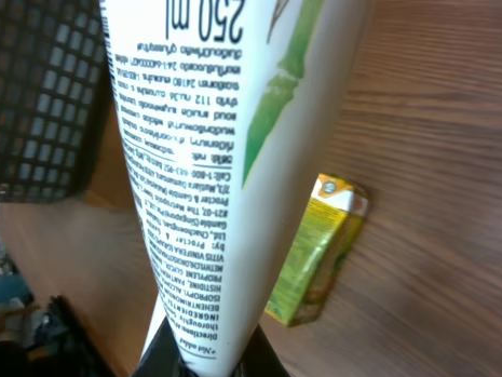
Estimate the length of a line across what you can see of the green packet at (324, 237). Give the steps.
Actual size ~ 13.2 cm
Edges: (289, 326), (347, 181)
Size in the image = sqrt((347 - 289)**2 + (326 - 181)**2) = 156 px
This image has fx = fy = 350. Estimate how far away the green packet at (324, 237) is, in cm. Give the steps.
Depth = focal length * actual size / size in the image = 350 * 13.2 / 156 = 29.6 cm
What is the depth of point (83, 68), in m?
0.571
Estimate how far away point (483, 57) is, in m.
0.289
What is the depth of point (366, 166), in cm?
33.4
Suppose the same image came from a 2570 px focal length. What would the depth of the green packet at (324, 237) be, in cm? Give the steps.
Depth = focal length * actual size / size in the image = 2570 * 13.2 / 156 = 217.5 cm
